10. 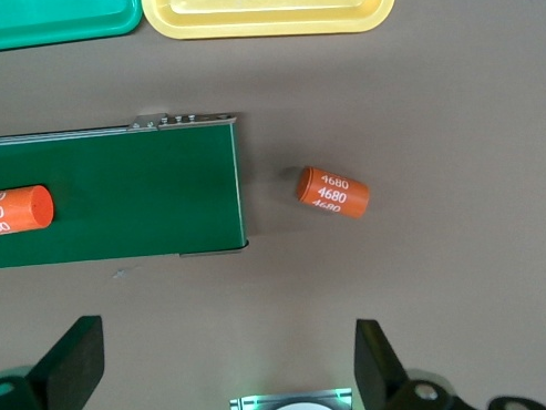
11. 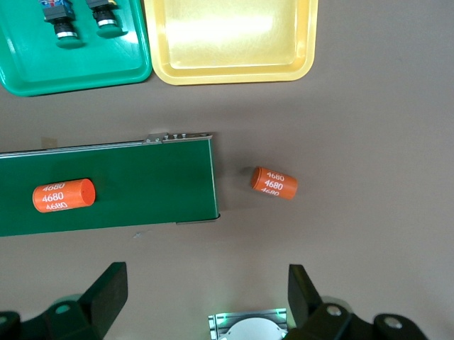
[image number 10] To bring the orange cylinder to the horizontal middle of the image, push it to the right.
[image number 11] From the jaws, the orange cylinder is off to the left as seen in the photo.
